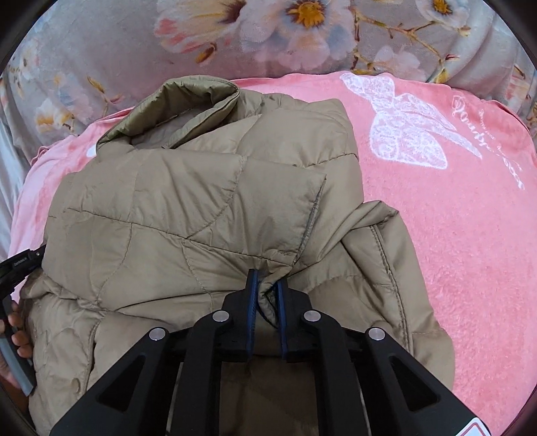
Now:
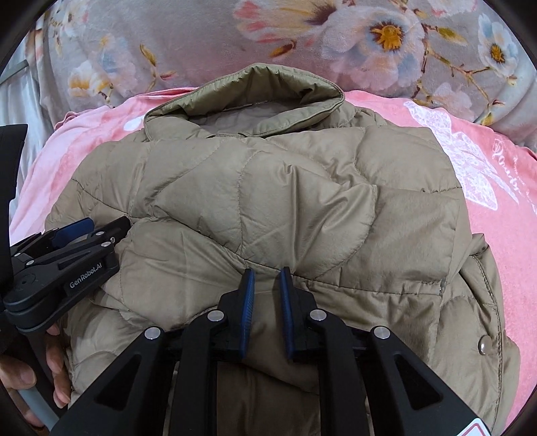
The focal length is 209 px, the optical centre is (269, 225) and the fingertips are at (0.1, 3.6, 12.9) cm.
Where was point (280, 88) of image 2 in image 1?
[192, 96]
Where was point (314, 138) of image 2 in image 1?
[205, 139]
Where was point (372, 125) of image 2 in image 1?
[269, 110]
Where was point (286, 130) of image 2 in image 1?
[186, 139]
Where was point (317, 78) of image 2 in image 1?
[213, 81]
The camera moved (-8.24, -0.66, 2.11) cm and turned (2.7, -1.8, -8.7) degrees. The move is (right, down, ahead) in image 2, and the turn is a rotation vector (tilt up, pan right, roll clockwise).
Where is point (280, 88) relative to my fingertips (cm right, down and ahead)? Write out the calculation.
Match in image 1: (192, 96)
Lens distortion: too large to triangulate
Depth by eye ≈ 21.3 cm
Right of the camera ≈ 1.3 cm
Down from the camera ≈ -16.5 cm
From the fingertips = (right, down, depth) - fingertips = (1.3, -16.5, 21.3) - (0.1, 3.6, 12.9) = (1.2, -20.1, 8.4) cm
Between the fingers? no
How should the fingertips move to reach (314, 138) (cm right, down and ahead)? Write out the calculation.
Match in image 1: (205, 139)
Lens distortion: too large to triangulate
Depth by eye ≈ 16.6 cm
Right of the camera ≈ 3.9 cm
Down from the camera ≈ -7.5 cm
From the fingertips = (right, down, depth) - fingertips = (3.9, -7.5, 16.6) - (0.1, 3.6, 12.9) = (3.8, -11.1, 3.7) cm
Between the fingers? no
